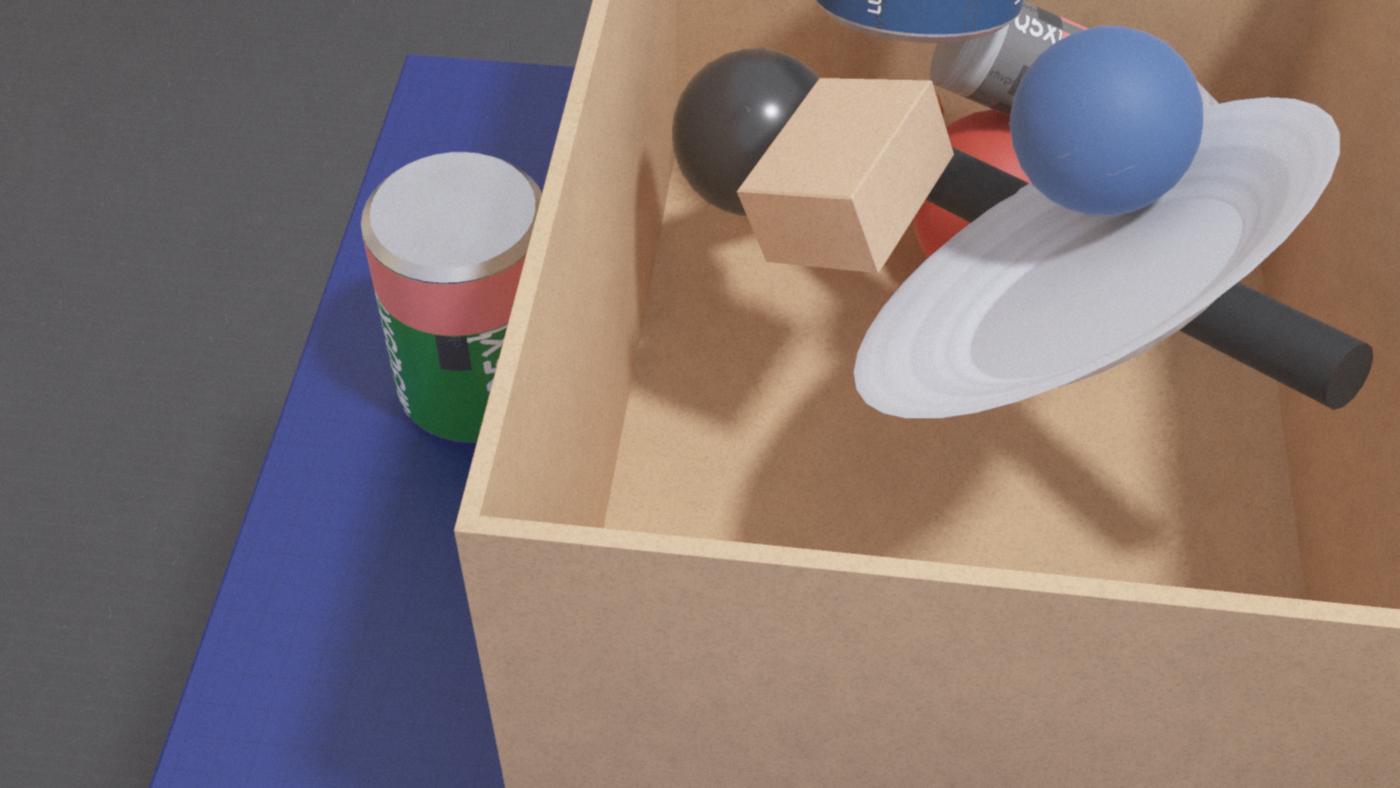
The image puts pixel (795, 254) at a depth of 0.59 m.
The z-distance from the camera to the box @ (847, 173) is 0.57 m.
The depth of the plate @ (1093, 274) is 0.57 m.
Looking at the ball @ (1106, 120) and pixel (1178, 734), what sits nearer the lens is pixel (1178, 734).
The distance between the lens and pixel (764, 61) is 0.63 m.
